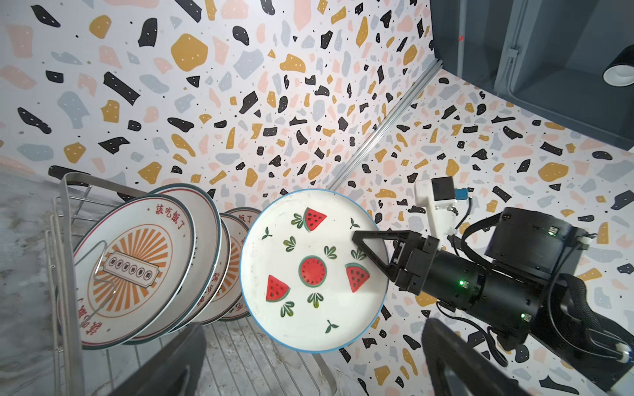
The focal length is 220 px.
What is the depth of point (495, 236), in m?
0.255
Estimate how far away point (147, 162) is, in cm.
50.3
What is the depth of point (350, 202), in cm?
33.5
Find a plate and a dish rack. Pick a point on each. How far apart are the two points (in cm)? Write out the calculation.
Plate: at (313, 286), depth ≈ 31.1 cm
Dish rack: at (249, 365), depth ≈ 41.5 cm
Difference in the image plane ≈ 20.8 cm
Depth difference = 41.5 − 31.1 = 10.4 cm
Total distance = √(difference in the image plane² + depth difference²) = √(20.8² + 10.4²) = 23.3 cm
